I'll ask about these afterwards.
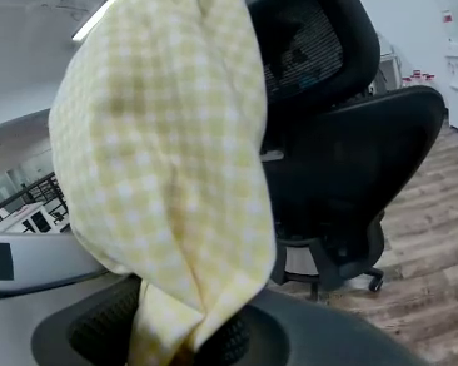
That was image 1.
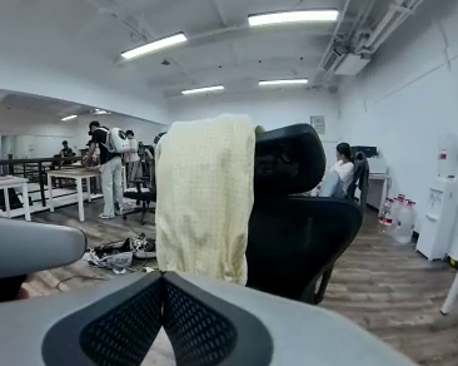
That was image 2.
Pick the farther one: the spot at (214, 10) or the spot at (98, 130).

the spot at (214, 10)

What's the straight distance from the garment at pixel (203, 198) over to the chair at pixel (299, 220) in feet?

about 0.8 feet

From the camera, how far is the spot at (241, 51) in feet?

about 13.0 feet

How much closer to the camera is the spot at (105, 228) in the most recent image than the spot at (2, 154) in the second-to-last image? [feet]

2.5 feet

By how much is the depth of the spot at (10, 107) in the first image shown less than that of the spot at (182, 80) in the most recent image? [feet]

11.6 feet

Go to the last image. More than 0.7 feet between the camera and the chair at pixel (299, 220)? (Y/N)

Y

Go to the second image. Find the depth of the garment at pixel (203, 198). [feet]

about 0.7 feet

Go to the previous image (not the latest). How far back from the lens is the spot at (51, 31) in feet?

about 5.8 feet

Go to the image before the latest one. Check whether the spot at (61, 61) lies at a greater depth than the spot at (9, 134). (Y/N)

N

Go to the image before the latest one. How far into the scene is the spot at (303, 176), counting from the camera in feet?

about 1.0 feet

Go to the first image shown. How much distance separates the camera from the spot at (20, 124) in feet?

about 10.6 feet

